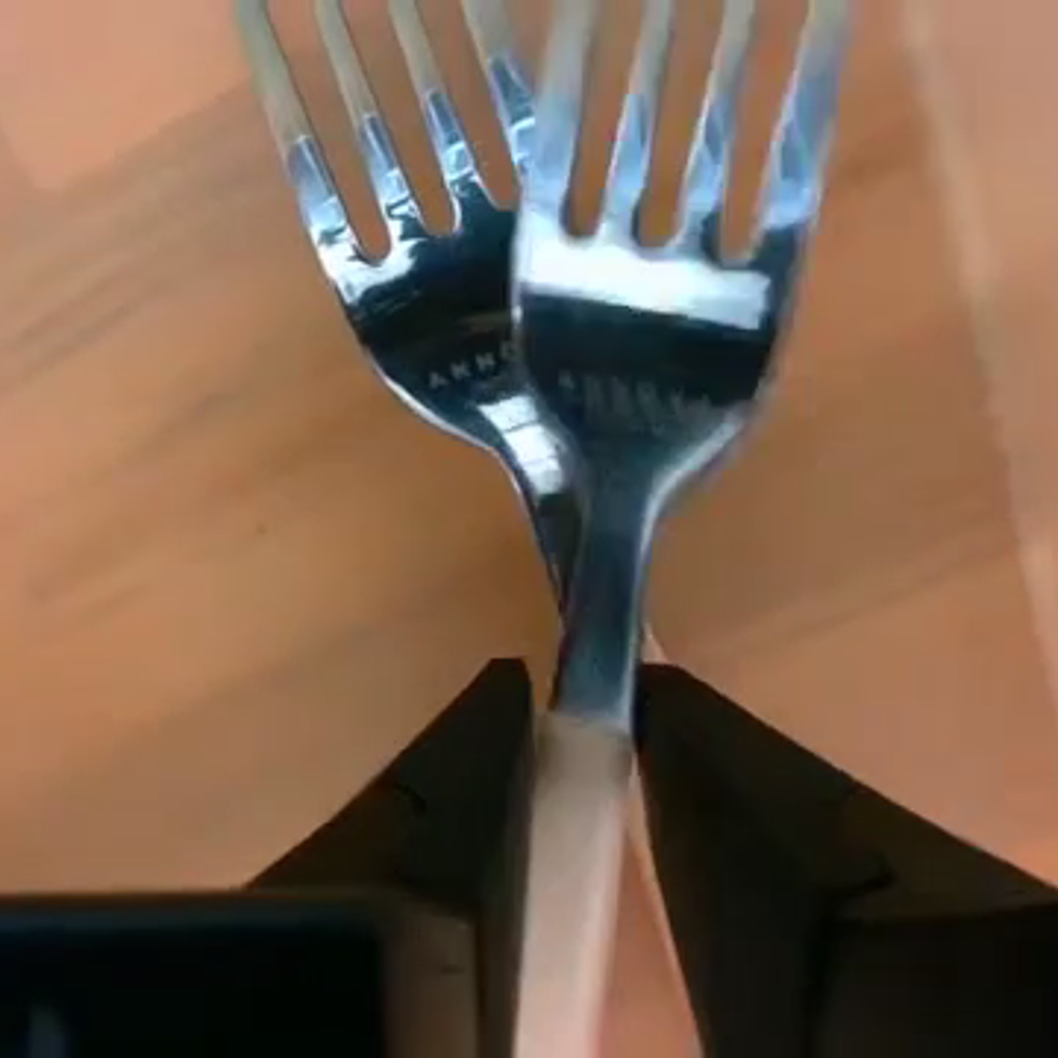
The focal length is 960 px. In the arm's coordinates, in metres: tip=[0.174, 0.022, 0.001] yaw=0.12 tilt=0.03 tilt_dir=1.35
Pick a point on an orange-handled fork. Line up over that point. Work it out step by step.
Orange-handled fork: at (650, 324)
Going straight down, the gripper lands at: (585, 703)
Error right in the image ≈ 0.005 m
Error up in the image ≈ 0.043 m
Image right, in the arm's axes = (cos(yaw), sin(yaw)) = (cos(0.12), sin(0.12)) = (0.993, 0.120)
Image up, in the arm's axes = (-sin(yaw), cos(yaw)) = (-0.120, 0.993)
Move = error right · image right + error up · image up = 0.005 · (0.993, 0.120) + 0.043 · (-0.120, 0.993) = (0.000, 0.043) m
Goal = tip + move = (0.174, 0.022) + (0.000, 0.043) = (0.174, 0.065) m
Distance to move = √(0.000² + 0.043²) = 0.043 m
Lined up before moving (within 0.02 m)? 0.043 ≥ 0.02, so no
